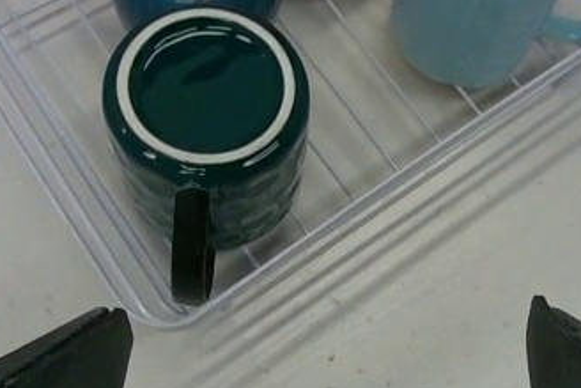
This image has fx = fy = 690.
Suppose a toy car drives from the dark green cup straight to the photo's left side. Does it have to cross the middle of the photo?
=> no
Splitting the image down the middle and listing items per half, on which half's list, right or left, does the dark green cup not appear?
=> right
